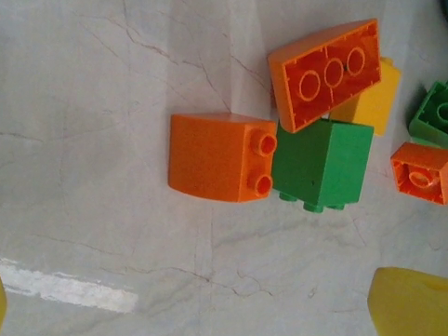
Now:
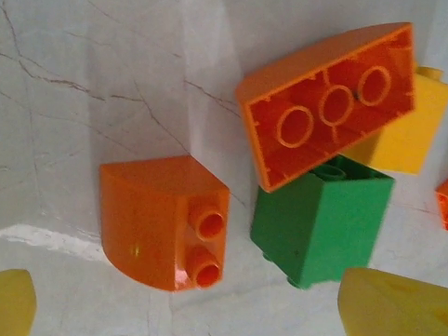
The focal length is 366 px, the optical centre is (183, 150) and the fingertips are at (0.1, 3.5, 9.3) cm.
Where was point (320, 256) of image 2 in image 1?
[330, 183]
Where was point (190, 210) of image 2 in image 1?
[252, 133]
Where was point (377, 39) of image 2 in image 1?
[357, 28]
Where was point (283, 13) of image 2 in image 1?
[291, 12]
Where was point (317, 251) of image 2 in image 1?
[328, 179]
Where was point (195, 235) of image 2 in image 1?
[257, 152]
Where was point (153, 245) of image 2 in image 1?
[223, 164]
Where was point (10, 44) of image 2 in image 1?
[122, 16]
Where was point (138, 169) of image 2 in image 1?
[200, 115]
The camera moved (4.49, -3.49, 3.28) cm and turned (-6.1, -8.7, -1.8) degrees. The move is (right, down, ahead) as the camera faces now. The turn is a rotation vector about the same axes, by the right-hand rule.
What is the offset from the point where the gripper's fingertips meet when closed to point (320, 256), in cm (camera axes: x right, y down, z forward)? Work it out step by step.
Match in image 1: (330, 183)
Lens distortion: small
With the camera's turn undone = (330, 183) rotated by (6.1, 8.7, 1.8) degrees = (398, 151)
Parallax in y = 151 - 256 = -105 px
Pixels from centre = 151 - 150 = 1 px
Depth = (focal length * move down - pixels from centre * move ahead) / parallax = (366 * (-3.49) - 1 * 3.28) / (-105) = (-1277.34 - 3.28) / (-105) = -1280.62 / (-105) = 12.2 cm
Right of the camera = (x - centre x) * depth / focal length = (320 - 183) * 12.2 / 366 = 4.6 cm
Down from the camera = (y - centre y) * depth / focal length = (256 - 150) * 12.2 / 366 = 3.5 cm
Offset = (right, down, depth) - fingertips = (4.6, 3.5, 12.2) - (0.1, 3.5, 9.3) = (4.5, 0.0, 2.9) cm
Between the fingers? no
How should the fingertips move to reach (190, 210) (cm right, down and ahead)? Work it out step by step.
Match in image 1: (252, 133)
Lens distortion: small
With the camera's turn undone = (252, 133) rotated by (6.1, 8.7, 1.8) degrees = (314, 95)
Parallax in x = 314 - 190 = 124 px
Pixels from centre = 314 - 183 = 131 px
Depth = (focal length * move right - pixels from centre * move ahead) / parallax = (366 * 4.49 - 131 * 3.28) / 124 = (1643.34 - 429.68) / 124 = 1213.66 / 124 = 9.8 cm
Right of the camera = (x - centre x) * depth / focal length = (190 - 183) * 9.8 / 366 = 0.2 cm
Down from the camera = (y - centre y) * depth / focal length = (210 - 150) * 9.8 / 366 = 1.6 cm
Offset = (right, down, depth) - fingertips = (0.2, 1.6, 9.8) - (0.1, 3.5, 9.3) = (0.1, -1.9, 0.5) cm
Between the fingers? maybe
